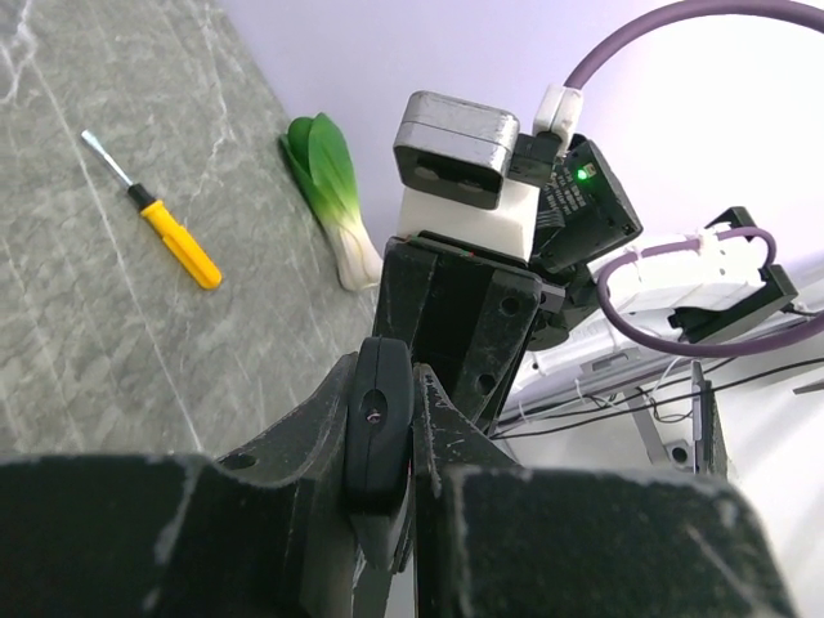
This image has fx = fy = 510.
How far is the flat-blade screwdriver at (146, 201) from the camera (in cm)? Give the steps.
Physical size: about 15.0 cm
Endpoints: (91, 133), (216, 286)
Apparent size = sqrt((216 - 91)^2 + (286 - 133)^2) = 198 px
Distance from the camera = focal length * physical size / apparent size = 510 * 15.0 / 198 = 38.6 cm
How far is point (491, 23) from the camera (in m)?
0.67
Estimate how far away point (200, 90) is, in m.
0.55
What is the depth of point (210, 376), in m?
0.40
